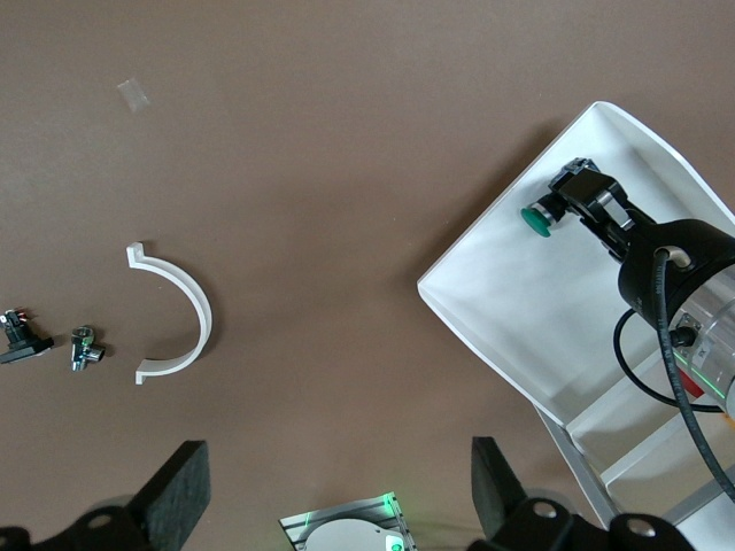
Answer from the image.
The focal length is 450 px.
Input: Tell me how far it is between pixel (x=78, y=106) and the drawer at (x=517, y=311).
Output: 0.534 m.
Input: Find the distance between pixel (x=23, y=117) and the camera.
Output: 0.482 m.
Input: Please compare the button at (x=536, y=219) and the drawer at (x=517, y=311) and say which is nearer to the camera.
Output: The button.
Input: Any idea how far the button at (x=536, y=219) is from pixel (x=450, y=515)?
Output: 0.528 m.
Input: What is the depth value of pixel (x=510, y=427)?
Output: 0.656 m.
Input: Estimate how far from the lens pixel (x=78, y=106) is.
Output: 0.479 m.
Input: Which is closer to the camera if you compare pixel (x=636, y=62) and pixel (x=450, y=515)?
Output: Pixel (x=636, y=62).
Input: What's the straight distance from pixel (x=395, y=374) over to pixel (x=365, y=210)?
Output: 0.234 m.
